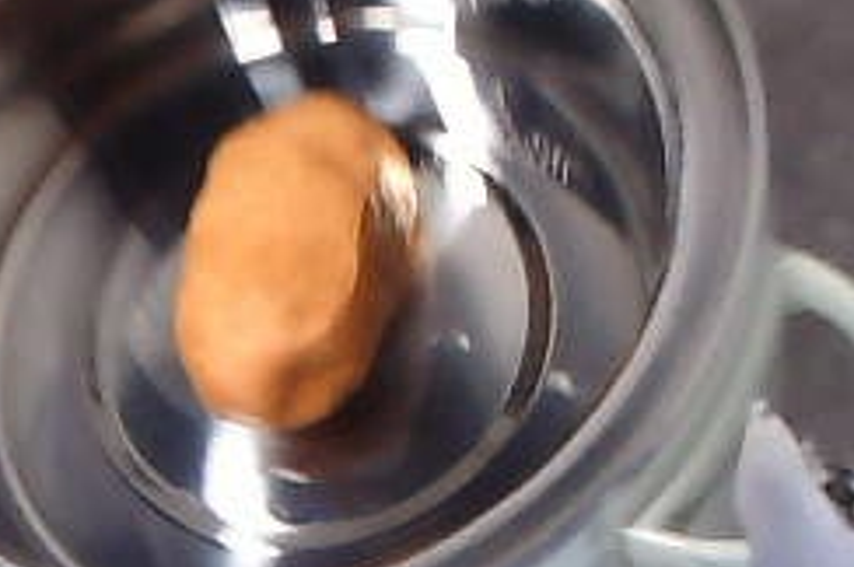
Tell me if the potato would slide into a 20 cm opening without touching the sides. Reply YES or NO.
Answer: YES.
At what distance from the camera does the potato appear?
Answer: Around 38.4 cm.
